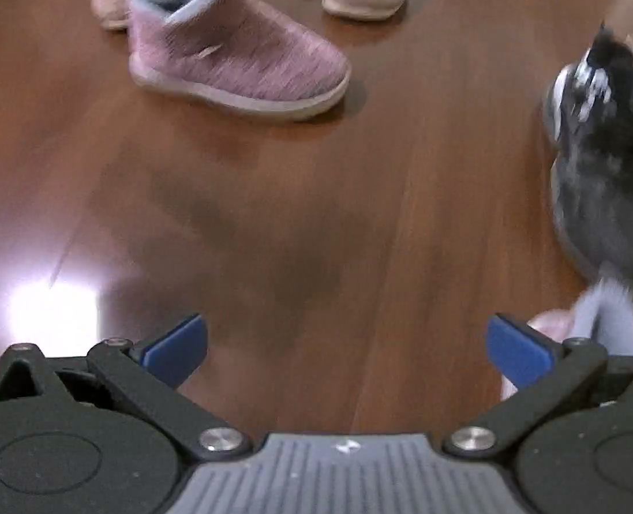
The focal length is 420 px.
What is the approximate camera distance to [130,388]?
0.07 meters

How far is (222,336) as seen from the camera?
33.7cm

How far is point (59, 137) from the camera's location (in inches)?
16.25

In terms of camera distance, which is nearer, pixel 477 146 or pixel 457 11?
pixel 477 146

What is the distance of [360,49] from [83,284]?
406mm

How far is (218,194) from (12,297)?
0.23m

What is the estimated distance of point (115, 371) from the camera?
78mm

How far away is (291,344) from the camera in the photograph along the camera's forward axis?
33.7 centimetres

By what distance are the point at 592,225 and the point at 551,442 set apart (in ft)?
1.20

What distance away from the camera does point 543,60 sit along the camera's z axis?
50.3cm

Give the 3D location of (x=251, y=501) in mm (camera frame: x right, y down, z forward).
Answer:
(-9, 31, 48)

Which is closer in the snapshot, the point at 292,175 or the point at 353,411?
the point at 353,411

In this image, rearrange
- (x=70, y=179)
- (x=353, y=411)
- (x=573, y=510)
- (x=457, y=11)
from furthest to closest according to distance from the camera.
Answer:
1. (x=457, y=11)
2. (x=70, y=179)
3. (x=353, y=411)
4. (x=573, y=510)

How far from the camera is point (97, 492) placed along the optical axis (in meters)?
0.05

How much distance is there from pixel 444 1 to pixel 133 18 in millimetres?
444

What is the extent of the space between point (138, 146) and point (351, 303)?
267 millimetres

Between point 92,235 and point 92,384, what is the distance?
0.33 metres

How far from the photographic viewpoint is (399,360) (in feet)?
1.10

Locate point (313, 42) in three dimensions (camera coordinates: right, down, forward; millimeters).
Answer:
(-5, -215, 398)

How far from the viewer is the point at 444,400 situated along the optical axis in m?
0.32

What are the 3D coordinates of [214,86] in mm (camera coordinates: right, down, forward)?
(-105, -168, 401)

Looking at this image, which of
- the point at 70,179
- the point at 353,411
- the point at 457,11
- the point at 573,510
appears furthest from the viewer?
the point at 457,11

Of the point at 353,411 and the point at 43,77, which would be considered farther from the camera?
the point at 43,77
